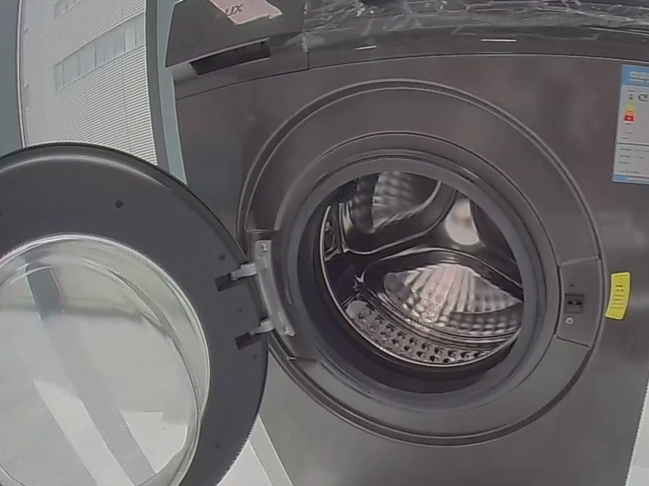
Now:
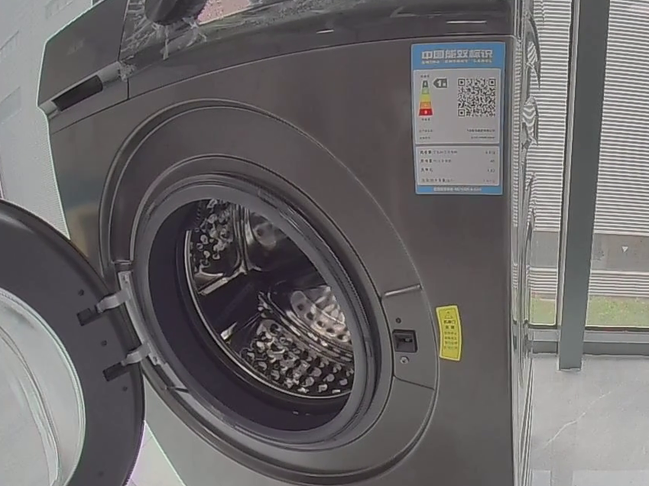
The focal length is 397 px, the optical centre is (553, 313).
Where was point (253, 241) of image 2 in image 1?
[351, 224]
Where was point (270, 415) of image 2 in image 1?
[402, 382]
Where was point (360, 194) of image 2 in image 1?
[560, 178]
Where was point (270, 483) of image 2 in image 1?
[389, 447]
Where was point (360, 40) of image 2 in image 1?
[578, 53]
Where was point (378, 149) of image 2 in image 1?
[584, 143]
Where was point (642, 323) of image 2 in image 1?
out of view
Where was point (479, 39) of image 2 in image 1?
out of view
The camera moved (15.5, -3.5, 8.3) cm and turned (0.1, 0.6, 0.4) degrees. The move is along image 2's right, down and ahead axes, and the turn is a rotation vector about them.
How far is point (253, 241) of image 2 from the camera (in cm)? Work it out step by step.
In image 1: (351, 224)
Lens distortion: too large to triangulate
Depth by eye ≈ 62.1 cm
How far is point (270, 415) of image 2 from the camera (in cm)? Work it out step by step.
In image 1: (402, 382)
Lens distortion: too large to triangulate
Depth by eye ≈ 44.5 cm
